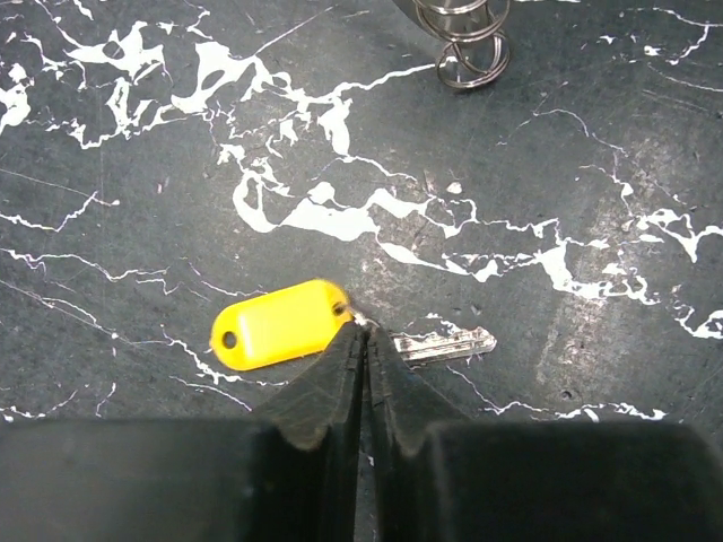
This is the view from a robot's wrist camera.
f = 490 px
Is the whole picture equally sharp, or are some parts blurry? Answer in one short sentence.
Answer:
The dark gripper at the bottom looks blurry, while the marbled surface is fairly clear.
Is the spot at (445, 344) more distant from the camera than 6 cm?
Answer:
yes
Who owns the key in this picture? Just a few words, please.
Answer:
Can't tell from the photo.
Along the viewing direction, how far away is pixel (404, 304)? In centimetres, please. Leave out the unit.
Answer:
15.5
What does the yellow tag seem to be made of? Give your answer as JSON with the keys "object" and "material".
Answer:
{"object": "yellow tag", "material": "plastic"}
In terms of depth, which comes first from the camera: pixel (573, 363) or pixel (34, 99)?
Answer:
pixel (573, 363)
